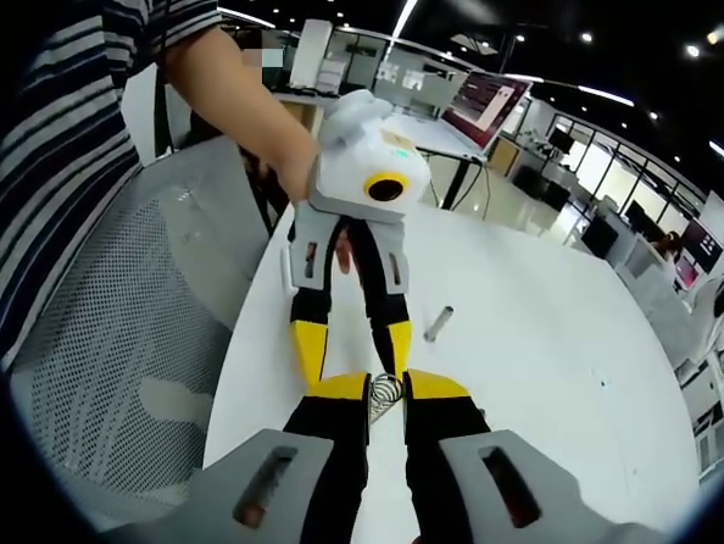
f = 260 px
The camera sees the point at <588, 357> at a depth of thirty-three centimetres.
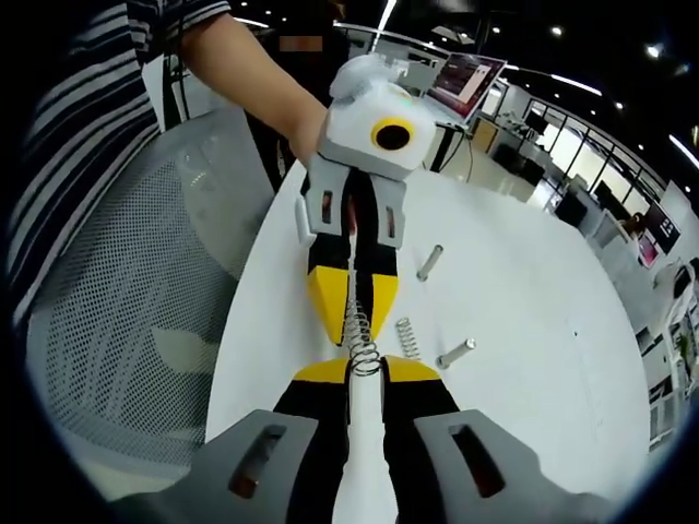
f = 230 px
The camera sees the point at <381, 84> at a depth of twelve centimetres.
